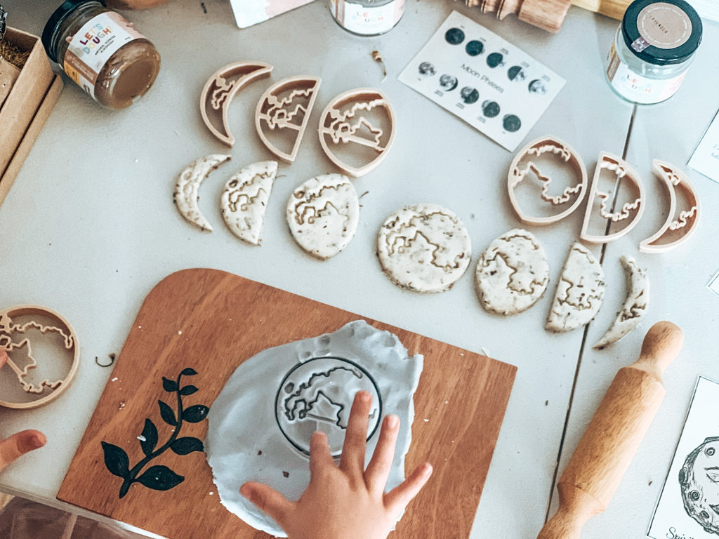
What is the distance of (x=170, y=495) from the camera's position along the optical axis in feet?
2.06

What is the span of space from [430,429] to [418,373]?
6cm

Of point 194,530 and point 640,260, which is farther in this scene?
point 640,260

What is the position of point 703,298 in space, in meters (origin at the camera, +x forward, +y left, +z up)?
(0.73, -0.39, -0.03)

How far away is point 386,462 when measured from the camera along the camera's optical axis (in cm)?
49

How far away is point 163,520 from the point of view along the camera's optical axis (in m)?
0.62

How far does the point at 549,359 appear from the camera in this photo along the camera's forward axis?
0.70 meters

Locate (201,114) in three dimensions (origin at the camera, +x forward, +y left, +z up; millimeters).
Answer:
(780, 192, 188)

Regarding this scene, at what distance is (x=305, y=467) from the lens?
2.00ft

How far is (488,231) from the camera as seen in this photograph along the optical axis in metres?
0.75

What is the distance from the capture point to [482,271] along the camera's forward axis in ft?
2.36

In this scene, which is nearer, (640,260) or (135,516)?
(135,516)

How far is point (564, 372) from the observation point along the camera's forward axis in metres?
0.70

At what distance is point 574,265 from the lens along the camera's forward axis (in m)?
0.72

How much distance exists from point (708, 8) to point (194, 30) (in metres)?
0.67

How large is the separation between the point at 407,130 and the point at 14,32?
47 centimetres

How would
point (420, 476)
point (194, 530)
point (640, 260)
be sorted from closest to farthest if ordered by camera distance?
point (420, 476) < point (194, 530) < point (640, 260)

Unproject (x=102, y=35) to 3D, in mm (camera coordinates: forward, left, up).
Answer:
(725, 290, 264)

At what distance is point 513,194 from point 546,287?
4.5 inches

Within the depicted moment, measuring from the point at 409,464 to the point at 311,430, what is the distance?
108mm

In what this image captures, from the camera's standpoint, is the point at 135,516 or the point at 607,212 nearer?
the point at 135,516

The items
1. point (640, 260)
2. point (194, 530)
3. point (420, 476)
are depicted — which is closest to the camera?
point (420, 476)

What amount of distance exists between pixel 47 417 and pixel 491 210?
535mm
